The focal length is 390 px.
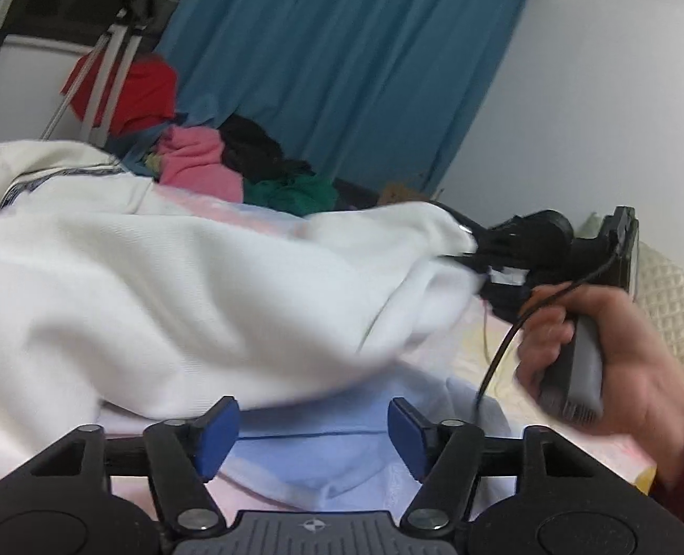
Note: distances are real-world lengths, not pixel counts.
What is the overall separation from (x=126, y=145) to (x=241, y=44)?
2.087 ft

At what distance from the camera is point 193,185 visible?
47.34 inches

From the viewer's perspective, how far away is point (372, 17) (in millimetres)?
1567

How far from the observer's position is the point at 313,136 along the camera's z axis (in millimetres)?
1787

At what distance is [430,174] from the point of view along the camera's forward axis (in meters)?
2.232

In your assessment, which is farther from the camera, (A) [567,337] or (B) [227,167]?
(B) [227,167]

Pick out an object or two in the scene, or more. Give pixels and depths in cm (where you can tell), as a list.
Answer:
- tripod (111, 50): 79.3 cm
- pastel bedspread (122, 489)
- quilted pillow (680, 302)
- white garment (153, 287)

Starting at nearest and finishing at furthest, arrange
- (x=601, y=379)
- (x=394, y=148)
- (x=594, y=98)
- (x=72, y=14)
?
(x=601, y=379) < (x=72, y=14) < (x=594, y=98) < (x=394, y=148)

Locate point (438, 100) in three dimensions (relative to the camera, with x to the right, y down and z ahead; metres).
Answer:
(0.537, -0.982, 1.986)

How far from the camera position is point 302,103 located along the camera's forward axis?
168.8cm

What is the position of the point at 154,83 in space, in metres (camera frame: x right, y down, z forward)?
(-0.588, -0.643, 1.064)

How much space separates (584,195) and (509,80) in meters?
0.872

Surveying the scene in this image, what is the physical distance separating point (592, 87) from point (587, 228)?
0.780 m

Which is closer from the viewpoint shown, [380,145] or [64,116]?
[64,116]

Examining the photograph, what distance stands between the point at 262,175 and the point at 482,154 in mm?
1322

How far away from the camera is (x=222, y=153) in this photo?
1.394 m

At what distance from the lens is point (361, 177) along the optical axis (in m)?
2.030

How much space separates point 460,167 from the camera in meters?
2.178
